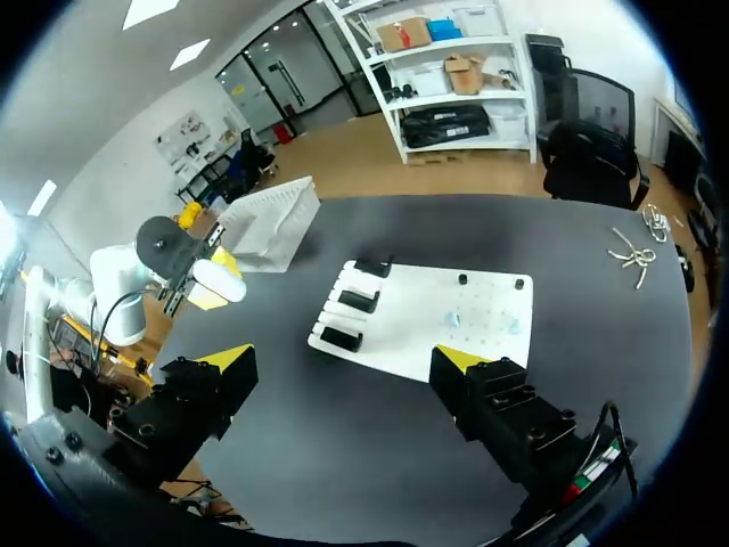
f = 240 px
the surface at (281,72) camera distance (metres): 3.15
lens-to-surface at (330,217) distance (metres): 0.54
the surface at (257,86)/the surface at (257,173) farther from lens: surface at (257,86)
